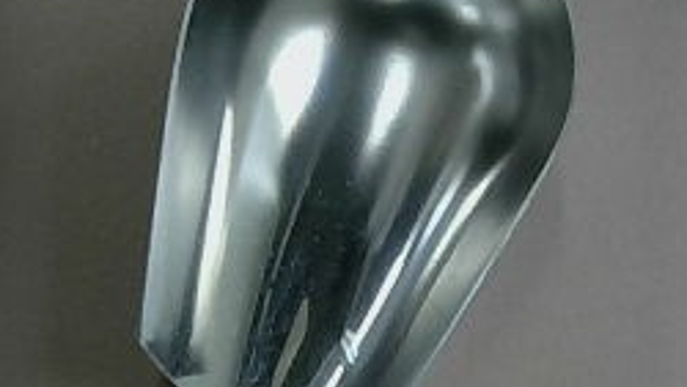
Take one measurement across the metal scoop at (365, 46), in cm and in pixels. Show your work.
Actual size ≈ 9.6 cm
Edge pixels: (181, 16), (571, 81)
Apparent size = sqrt((571 - 181)^2 + (81 - 16)^2) = 395 px
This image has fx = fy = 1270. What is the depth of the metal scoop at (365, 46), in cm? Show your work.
Distance = focal length * actual size / apparent size = 1270 * 9.6 / 395 = 30.9 cm
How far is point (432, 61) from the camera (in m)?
0.321
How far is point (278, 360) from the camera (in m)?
0.331
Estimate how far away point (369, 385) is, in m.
0.332
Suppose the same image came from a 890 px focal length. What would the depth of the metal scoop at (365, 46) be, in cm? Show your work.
Distance = focal length * actual size / apparent size = 890 * 9.6 / 395 = 21.6 cm
